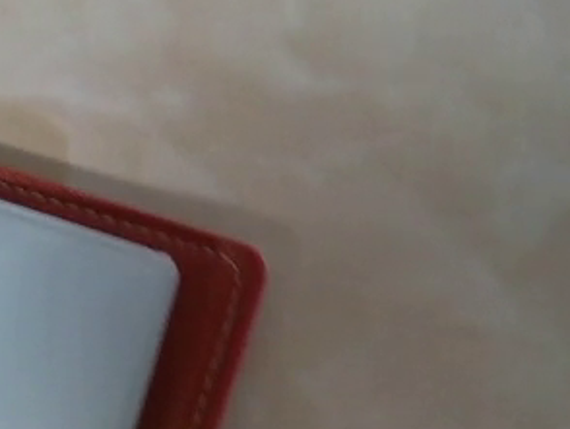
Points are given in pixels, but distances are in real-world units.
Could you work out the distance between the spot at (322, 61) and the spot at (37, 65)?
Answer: about 4.7 cm
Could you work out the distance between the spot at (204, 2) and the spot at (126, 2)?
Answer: about 1.3 cm
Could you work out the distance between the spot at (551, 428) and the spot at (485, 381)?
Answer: about 1.3 cm
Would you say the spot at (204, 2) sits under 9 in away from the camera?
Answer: yes
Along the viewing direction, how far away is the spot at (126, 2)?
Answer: about 12.8 cm
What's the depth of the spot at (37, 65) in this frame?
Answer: about 12.7 cm
